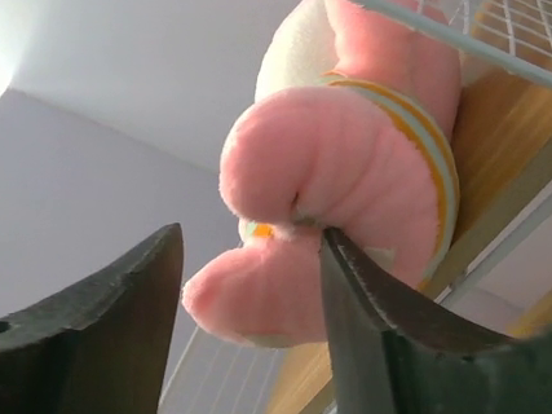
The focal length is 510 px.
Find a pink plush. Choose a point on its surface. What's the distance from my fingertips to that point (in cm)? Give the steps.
Where the fingertips would meet: pixel (248, 238), depth ≈ 14.9 cm
Pink plush: pixel (327, 152), depth ≈ 13.6 cm
Ahead = object depth - fingertip depth = 13.6 - 14.9 = -1.3 cm
Right of the fingertips ≈ 2.2 cm
Down from the fingertips ≈ -2.5 cm
Total distance = sqrt(ahead^2 + right^2 + down^2) = sqrt((-1.3)^2 + 2.2^2 + (-2.5)^2) = 3.6 cm
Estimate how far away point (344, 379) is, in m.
0.104
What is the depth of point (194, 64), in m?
0.529
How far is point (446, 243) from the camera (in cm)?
15.3
